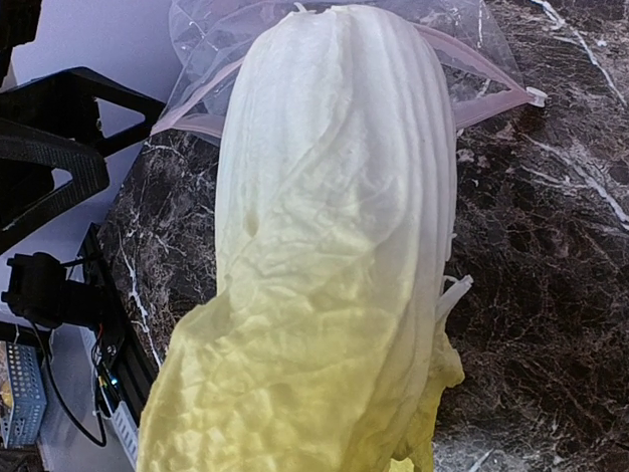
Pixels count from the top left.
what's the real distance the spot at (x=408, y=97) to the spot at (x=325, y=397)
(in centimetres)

7.0

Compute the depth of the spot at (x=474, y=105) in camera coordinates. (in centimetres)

22.1

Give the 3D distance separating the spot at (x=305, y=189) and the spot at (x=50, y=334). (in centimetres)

77.4

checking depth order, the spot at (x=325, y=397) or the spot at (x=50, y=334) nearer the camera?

spot at (x=325, y=397)

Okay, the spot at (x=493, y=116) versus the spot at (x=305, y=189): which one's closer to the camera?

spot at (x=305, y=189)

